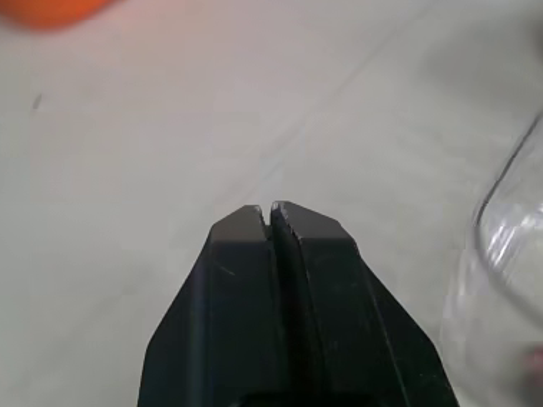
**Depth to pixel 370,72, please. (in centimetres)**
The camera is 40.9 centimetres from pixel 370,72.

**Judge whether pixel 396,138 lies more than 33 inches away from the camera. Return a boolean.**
False

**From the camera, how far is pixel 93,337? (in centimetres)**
Somewhere near 25.6 centimetres.

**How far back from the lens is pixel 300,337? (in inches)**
It's 2.6 inches away.

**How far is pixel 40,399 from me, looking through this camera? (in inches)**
Roughly 9.2 inches.

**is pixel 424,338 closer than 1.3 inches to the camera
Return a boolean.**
False

